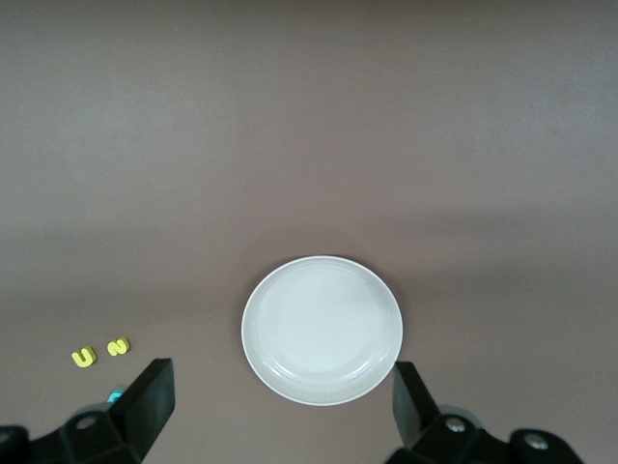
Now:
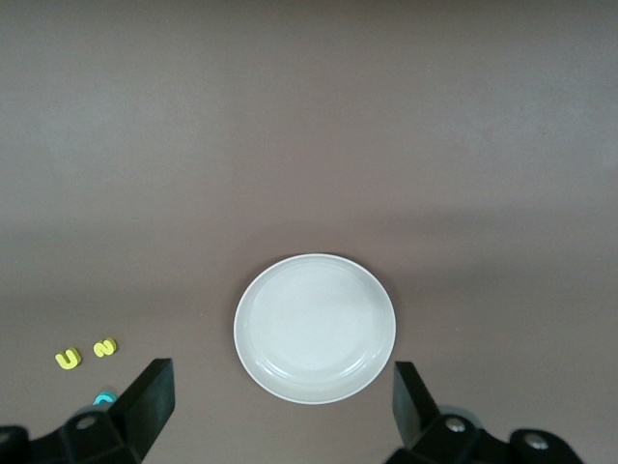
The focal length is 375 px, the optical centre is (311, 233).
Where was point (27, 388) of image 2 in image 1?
[46, 384]
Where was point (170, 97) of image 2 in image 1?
[179, 103]
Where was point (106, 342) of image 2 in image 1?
[119, 342]
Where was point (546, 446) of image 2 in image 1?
on the gripper
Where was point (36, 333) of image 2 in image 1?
[53, 332]
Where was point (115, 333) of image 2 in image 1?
[127, 332]
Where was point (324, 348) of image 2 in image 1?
[332, 350]
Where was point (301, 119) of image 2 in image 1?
[307, 122]
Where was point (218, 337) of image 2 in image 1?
[227, 338]
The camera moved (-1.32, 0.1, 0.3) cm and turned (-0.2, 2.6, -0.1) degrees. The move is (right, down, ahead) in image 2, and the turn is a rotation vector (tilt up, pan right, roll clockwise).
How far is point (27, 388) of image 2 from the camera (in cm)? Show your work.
Same point in image 1: (46, 384)
Lens distortion: small
With the camera's turn undone = (46, 384) rotated by (0.2, -2.6, 0.1) degrees = (20, 387)
Disparity in x = 20 - 27 = -7 px, too small to triangulate
Depth ≈ 48.5 cm
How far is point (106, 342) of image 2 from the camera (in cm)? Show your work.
Same point in image 1: (119, 342)
Lens distortion: small
With the camera's turn undone = (119, 342) rotated by (0.2, -2.6, 0.1) degrees = (97, 343)
Disparity in x = 97 - 106 = -9 px, too small to triangulate
Depth ≈ 46.9 cm
